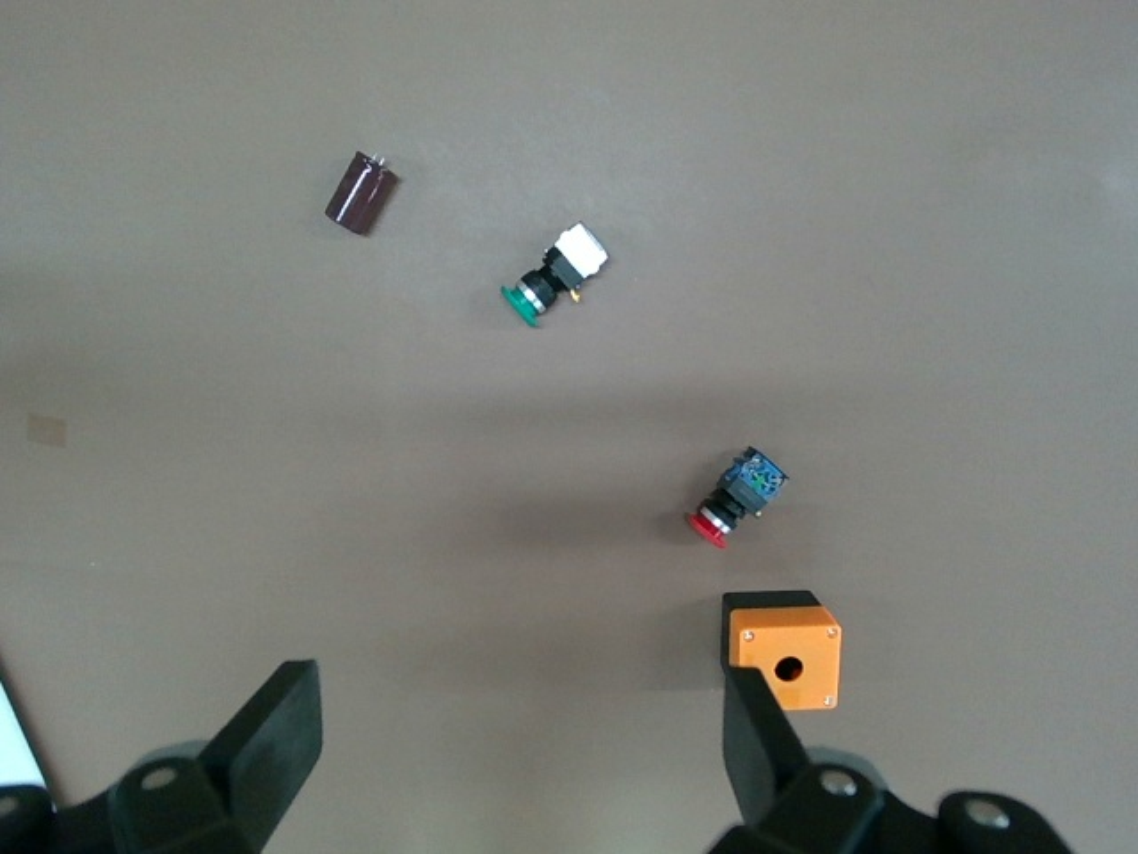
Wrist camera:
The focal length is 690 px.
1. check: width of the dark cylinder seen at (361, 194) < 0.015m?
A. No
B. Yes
A
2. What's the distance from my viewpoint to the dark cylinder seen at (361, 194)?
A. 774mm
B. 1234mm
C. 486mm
C
